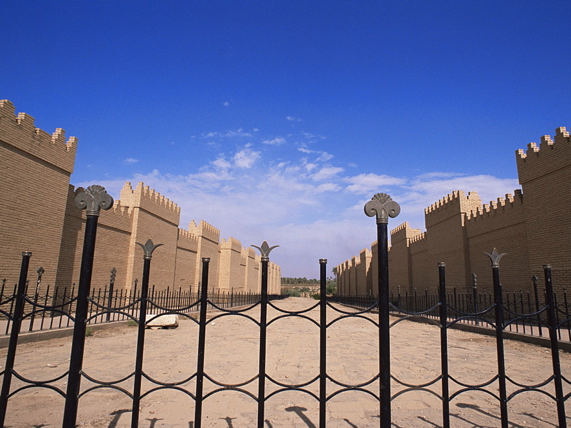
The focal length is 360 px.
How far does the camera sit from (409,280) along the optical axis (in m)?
26.0

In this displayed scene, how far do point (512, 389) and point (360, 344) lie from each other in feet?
14.2

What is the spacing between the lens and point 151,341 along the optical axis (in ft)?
29.8

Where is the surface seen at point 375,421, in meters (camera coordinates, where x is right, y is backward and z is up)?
(0.95, -3.71, -2.18)

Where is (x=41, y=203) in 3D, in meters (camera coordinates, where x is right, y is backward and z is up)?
(-8.40, -12.54, 0.35)

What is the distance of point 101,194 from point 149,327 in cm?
972

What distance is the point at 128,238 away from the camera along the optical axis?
1829 centimetres

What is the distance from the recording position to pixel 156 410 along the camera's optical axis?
407 cm

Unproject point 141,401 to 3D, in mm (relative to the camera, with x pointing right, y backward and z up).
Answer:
(-1781, -4479, -2336)

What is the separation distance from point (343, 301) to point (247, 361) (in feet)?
86.1

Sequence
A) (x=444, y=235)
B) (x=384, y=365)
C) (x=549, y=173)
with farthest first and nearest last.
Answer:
(x=444, y=235) > (x=549, y=173) > (x=384, y=365)

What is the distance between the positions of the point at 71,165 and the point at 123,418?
1264 centimetres

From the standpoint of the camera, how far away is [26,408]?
162 inches

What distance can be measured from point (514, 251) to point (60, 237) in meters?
17.8

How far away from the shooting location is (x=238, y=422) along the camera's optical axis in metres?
3.68

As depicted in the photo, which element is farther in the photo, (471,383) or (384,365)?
(471,383)

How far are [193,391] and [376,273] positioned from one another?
31.3 meters

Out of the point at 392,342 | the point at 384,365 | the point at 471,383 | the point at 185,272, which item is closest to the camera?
the point at 384,365

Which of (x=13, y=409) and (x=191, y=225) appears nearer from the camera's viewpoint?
(x=13, y=409)

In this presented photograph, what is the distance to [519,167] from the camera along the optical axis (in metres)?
14.0

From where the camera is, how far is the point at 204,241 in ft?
92.9

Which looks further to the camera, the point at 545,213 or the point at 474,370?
the point at 545,213

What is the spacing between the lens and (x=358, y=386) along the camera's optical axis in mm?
3058
